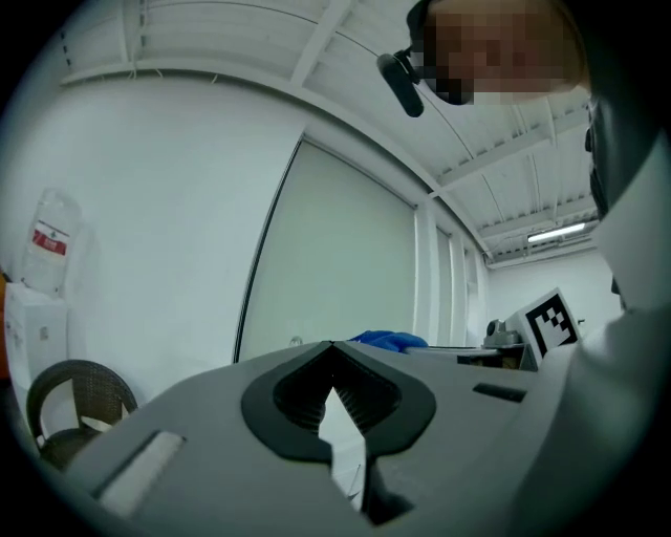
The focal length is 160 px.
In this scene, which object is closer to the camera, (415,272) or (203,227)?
(203,227)

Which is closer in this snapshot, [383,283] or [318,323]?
[318,323]

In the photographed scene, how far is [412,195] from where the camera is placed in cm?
171.7

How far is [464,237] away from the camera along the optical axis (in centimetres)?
238.3

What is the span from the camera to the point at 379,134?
3.748 ft

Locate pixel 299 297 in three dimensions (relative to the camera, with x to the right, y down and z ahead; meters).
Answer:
(-0.227, 0.204, 0.989)

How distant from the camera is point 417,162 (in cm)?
144.1

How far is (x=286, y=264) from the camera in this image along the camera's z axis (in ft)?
3.236

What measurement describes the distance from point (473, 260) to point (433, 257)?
1.839m

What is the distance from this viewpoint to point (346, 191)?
1343mm

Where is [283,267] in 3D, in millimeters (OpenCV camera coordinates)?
(-324, 15, 973)

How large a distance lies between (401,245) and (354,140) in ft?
3.760

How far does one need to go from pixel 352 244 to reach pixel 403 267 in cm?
66.2

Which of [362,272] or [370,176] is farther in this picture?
[370,176]

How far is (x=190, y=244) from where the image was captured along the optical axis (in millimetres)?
611

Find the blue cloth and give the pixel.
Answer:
[390,339]

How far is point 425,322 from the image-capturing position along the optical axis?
4.871 feet

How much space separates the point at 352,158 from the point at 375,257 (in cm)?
100.1
